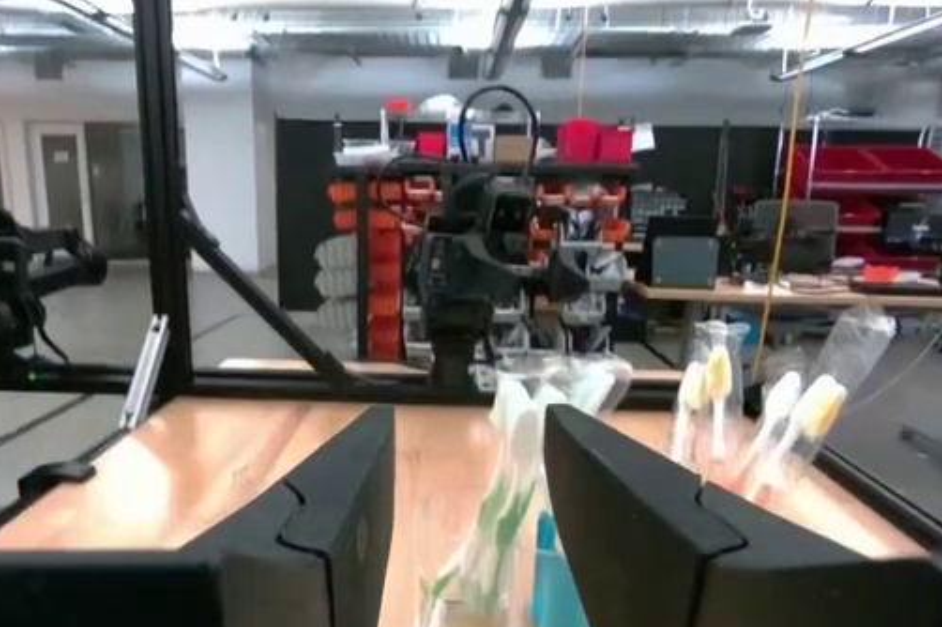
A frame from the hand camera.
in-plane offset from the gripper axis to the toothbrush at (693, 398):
163 mm right, then 120 mm down
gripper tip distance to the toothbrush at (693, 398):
314 mm
